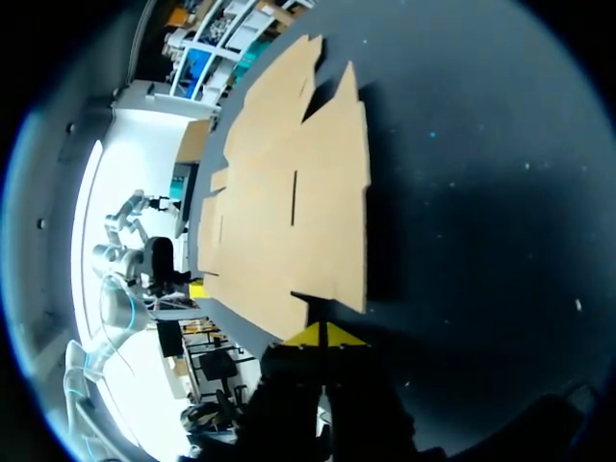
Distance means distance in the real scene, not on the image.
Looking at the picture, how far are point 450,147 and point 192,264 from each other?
0.634 meters

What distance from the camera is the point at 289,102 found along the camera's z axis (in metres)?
0.172

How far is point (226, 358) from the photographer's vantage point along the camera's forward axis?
7.243ft

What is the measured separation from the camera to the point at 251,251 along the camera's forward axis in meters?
0.188

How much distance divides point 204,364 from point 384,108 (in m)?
3.004

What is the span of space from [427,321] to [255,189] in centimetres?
19.2

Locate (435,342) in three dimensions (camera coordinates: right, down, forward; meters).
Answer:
(0.049, 0.041, 0.071)

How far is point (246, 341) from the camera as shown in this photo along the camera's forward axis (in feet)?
0.682

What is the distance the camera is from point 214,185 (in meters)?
0.304

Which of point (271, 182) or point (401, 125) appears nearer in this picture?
point (401, 125)

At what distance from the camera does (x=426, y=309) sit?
76 millimetres

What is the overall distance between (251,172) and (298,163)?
0.309 ft

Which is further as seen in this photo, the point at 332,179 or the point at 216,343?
the point at 216,343

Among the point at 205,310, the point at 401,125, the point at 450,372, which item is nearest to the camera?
the point at 450,372

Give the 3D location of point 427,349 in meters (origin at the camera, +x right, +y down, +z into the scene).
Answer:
(0.047, 0.046, 0.073)

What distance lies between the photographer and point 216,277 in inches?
10.77

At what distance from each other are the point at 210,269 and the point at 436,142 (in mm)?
336

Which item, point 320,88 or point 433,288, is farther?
point 320,88

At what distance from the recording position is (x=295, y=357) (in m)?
0.067

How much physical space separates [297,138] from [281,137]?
3.2cm

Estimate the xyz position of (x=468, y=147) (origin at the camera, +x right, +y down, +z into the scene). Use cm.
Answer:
(6.4, -4.4, 6.3)

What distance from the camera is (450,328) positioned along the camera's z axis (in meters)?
0.067

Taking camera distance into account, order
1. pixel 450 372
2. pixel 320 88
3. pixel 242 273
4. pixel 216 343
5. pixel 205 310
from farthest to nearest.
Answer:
pixel 216 343 → pixel 205 310 → pixel 242 273 → pixel 320 88 → pixel 450 372
